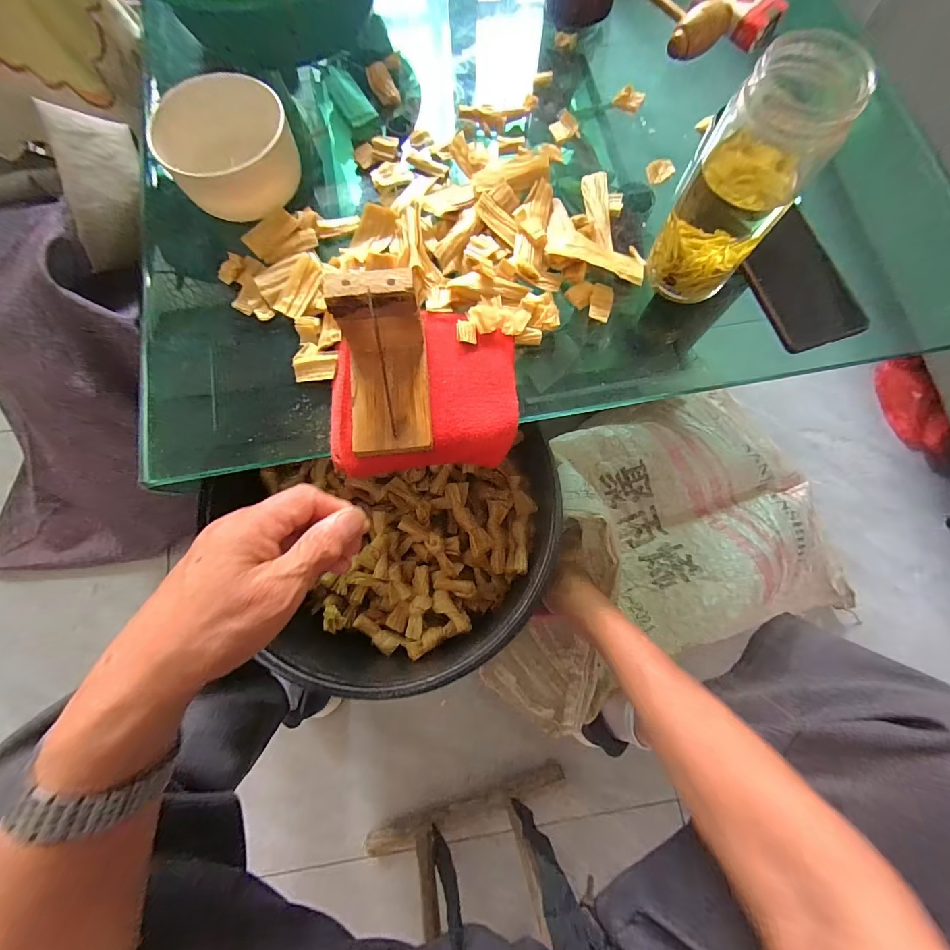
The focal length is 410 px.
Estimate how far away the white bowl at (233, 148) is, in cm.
36.4
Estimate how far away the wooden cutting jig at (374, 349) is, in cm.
30.0
